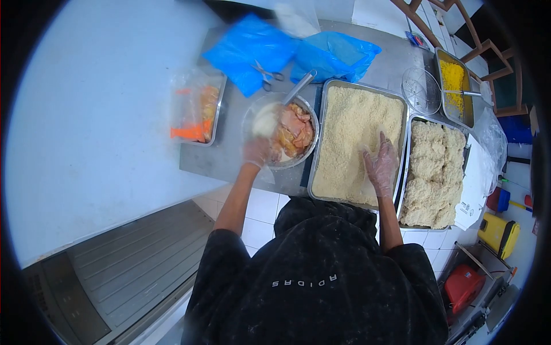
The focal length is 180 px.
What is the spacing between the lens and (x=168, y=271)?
0.86 m

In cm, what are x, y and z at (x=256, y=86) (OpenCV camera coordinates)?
(-6.7, -32.5, 57.7)

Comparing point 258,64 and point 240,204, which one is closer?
point 240,204

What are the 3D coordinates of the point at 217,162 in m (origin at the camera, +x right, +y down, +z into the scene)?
(-0.225, -0.052, 0.660)

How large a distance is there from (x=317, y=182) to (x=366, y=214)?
184 millimetres

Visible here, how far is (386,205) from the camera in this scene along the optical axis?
38.0 cm

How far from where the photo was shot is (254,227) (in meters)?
1.50

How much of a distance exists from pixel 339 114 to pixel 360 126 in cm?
7.9

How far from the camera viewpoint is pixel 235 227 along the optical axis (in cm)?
38.1

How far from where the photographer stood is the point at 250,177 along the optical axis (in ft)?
1.45

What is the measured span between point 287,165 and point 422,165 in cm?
43.8

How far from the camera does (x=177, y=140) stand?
2.054 feet

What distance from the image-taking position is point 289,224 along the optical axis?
45.4 cm

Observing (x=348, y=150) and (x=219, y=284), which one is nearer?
(x=219, y=284)

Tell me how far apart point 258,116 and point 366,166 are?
361 millimetres

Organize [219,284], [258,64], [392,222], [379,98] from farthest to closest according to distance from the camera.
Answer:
[258,64], [379,98], [392,222], [219,284]

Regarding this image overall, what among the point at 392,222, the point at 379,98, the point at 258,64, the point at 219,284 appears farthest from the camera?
the point at 258,64

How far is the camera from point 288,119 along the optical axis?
0.50 metres

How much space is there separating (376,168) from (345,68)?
281 mm

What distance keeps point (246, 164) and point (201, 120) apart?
31.4 cm

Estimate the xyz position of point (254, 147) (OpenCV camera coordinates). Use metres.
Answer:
(-0.056, -0.077, 0.476)

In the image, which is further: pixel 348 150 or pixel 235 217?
pixel 348 150

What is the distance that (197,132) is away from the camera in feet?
2.00
